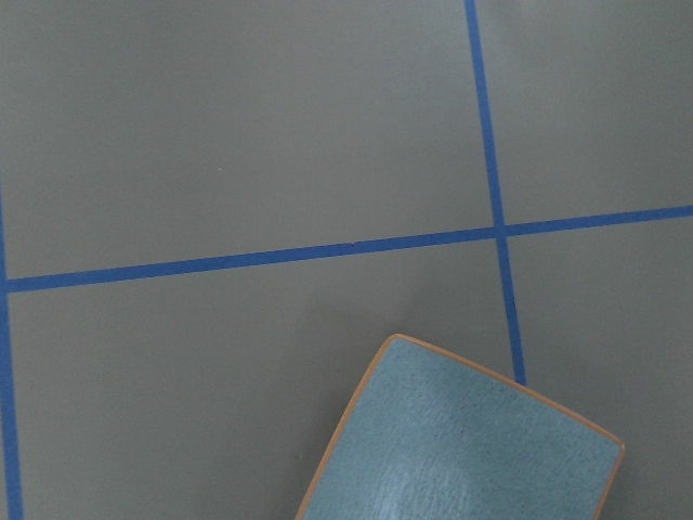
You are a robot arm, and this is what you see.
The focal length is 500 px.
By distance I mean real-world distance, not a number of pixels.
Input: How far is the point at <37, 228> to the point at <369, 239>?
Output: approximately 0.258m
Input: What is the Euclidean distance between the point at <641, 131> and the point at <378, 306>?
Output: approximately 0.307m
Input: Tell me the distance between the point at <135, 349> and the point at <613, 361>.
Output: approximately 0.411m
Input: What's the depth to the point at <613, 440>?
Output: approximately 0.381m
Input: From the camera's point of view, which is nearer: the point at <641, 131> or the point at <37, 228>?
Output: the point at <37, 228>
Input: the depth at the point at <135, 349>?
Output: approximately 0.387m
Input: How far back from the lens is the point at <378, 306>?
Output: approximately 0.422m
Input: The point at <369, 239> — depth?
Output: approximately 0.425m
